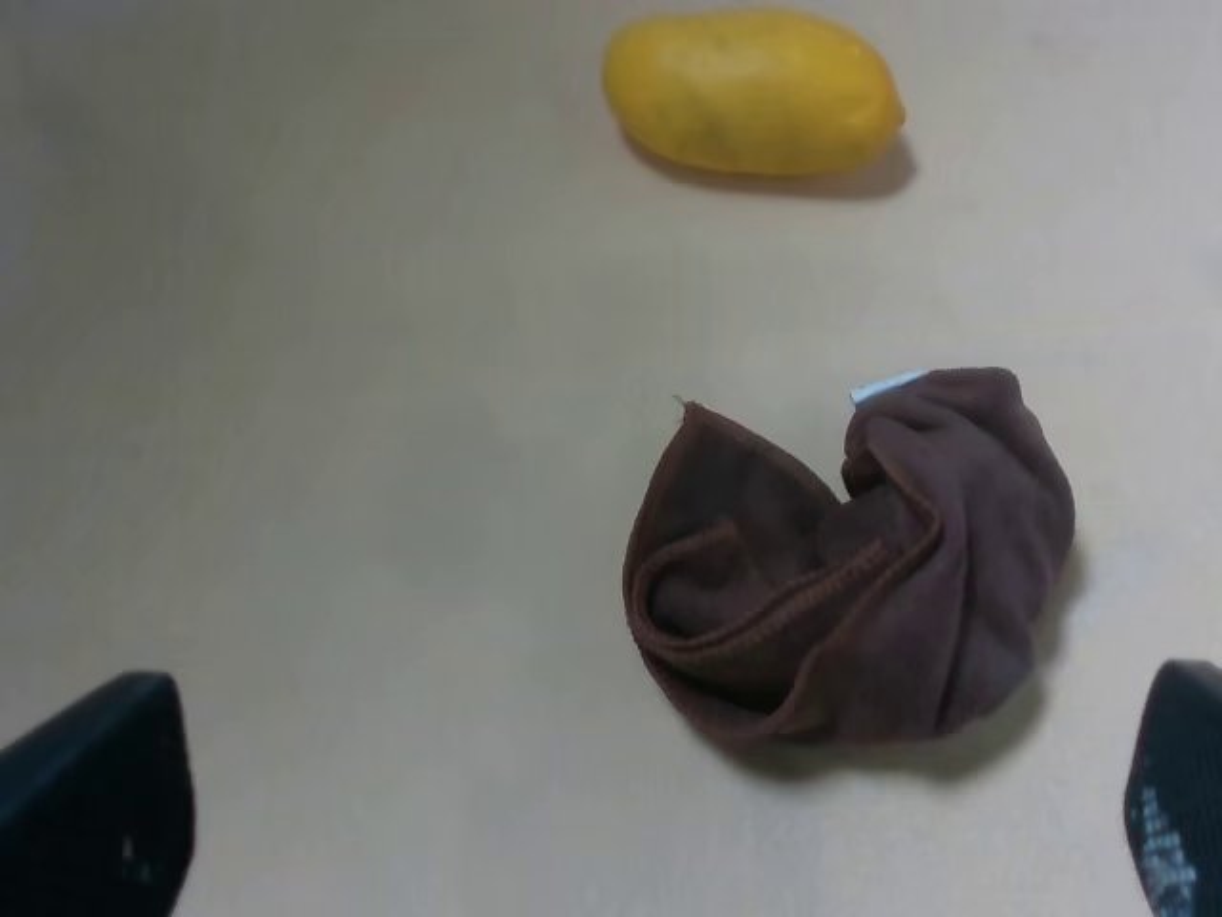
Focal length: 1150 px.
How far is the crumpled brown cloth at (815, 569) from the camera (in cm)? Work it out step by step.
Actual size ~ 14.1 cm
Opposite edges: (622, 595), (1073, 535)
Size in pixels = sqrt((1073 - 622)**2 + (595 - 535)**2) = 455 px
Depth = focal length * actual size / size in pixels = 1150 * 14.1 / 455 = 35.6 cm
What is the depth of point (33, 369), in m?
0.437
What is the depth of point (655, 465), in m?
0.412
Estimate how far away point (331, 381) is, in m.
0.433
